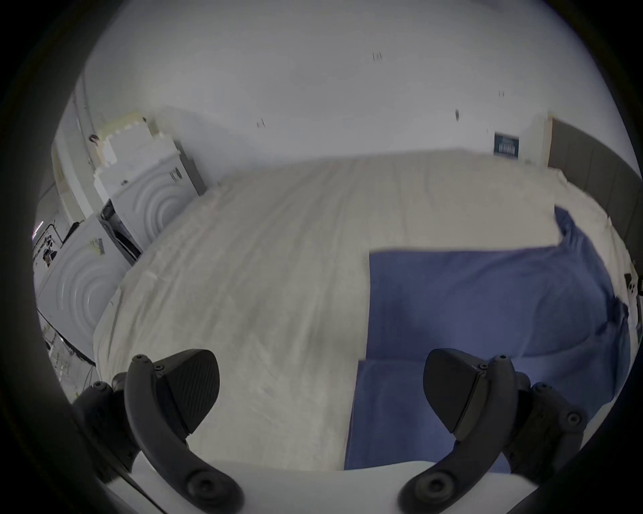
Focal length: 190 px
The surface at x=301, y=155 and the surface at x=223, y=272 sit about 0.802 m from each other.
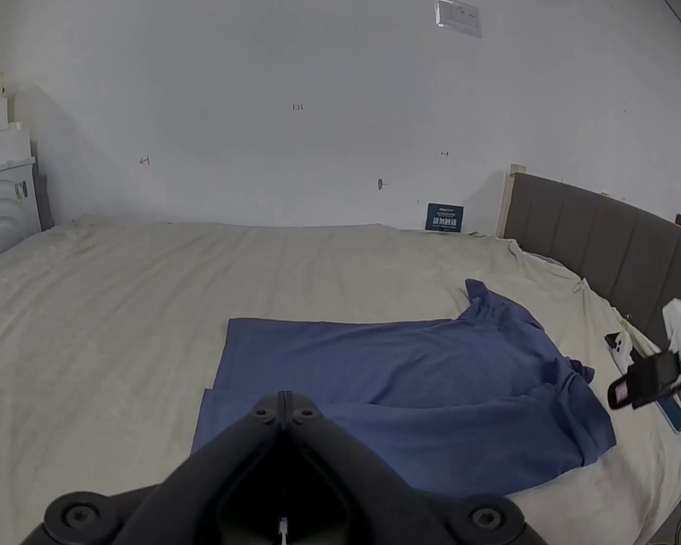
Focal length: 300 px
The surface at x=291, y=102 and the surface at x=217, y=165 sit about 0.382 m from each other.
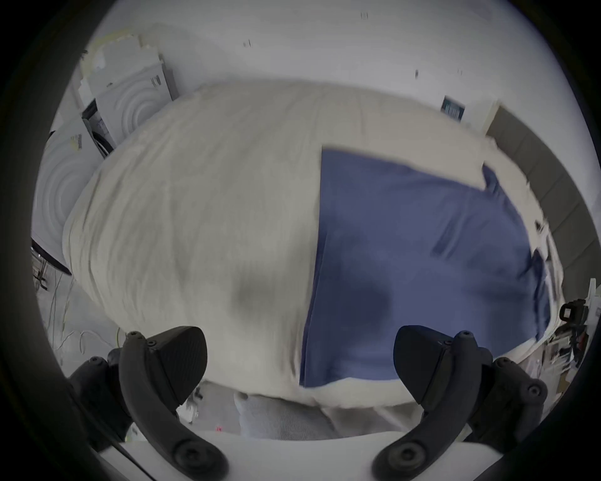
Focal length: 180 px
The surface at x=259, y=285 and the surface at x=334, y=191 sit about 0.171 m from each other.
